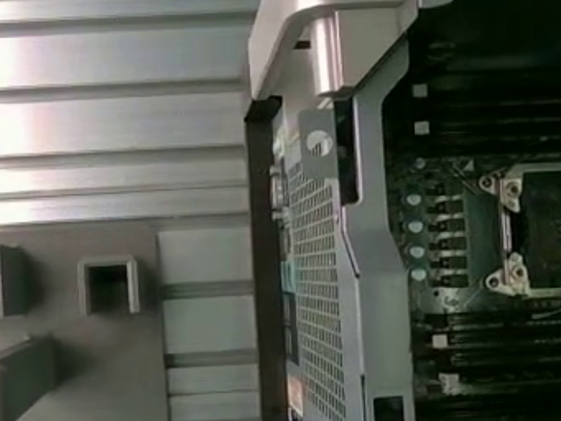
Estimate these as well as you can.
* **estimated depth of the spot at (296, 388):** 33 centimeters
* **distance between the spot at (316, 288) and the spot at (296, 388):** 8 centimeters
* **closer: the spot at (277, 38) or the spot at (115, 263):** the spot at (277, 38)
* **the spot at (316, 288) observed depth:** 28 centimeters
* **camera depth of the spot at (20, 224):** 36 centimeters
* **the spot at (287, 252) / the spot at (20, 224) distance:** 15 centimeters
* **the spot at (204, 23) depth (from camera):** 39 centimeters
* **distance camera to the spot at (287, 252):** 35 centimeters
